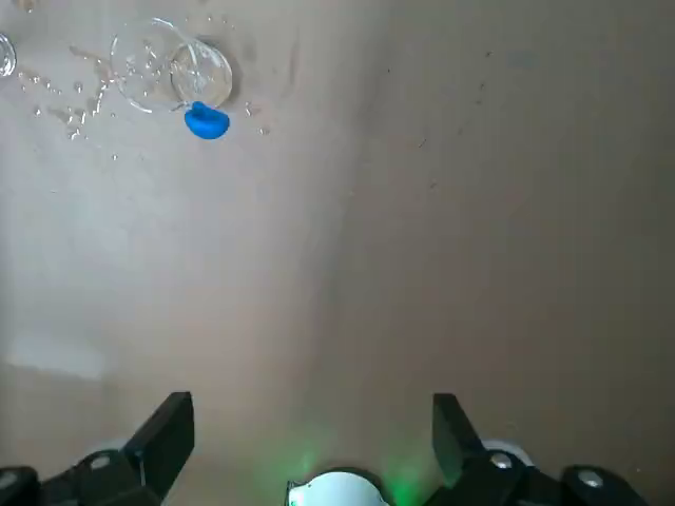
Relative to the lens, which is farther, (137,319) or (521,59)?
(137,319)

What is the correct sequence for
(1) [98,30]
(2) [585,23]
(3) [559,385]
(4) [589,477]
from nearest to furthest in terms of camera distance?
(4) [589,477] → (2) [585,23] → (1) [98,30] → (3) [559,385]

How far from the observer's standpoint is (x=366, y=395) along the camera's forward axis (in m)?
0.651

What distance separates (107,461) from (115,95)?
57.2 centimetres

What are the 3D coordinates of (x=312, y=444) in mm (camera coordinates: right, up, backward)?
(-44, -320, -686)

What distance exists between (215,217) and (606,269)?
0.553 m

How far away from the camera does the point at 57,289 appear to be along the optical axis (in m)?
0.635

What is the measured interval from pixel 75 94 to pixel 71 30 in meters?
0.078

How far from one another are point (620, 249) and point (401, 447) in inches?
17.67

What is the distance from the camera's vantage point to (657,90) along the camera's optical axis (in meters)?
0.493

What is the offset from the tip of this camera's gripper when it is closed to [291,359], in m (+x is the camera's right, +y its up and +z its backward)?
(-0.066, -0.111, -0.485)

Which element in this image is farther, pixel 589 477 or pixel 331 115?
pixel 331 115

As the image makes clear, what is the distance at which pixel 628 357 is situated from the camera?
599 millimetres

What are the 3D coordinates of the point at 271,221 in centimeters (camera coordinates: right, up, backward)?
(-9.5, 4.6, -57.8)

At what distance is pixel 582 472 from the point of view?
3.61 inches

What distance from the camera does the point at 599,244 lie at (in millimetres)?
553

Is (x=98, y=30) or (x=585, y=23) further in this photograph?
(x=98, y=30)

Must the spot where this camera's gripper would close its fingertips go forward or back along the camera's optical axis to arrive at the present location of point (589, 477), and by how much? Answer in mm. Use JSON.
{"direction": "back", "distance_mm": 67}

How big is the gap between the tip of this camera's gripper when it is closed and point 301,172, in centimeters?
43.4

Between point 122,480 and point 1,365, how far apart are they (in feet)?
2.639

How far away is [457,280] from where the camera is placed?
58.3 cm

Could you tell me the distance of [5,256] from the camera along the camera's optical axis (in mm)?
625

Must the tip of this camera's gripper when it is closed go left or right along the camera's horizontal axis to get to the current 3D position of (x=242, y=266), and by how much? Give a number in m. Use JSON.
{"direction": "left", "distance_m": 0.134}

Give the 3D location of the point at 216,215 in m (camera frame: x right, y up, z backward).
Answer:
(-0.174, 0.056, -0.581)

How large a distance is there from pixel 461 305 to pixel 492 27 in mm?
362

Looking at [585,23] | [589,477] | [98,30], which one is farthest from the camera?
[98,30]

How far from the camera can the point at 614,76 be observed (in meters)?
0.492
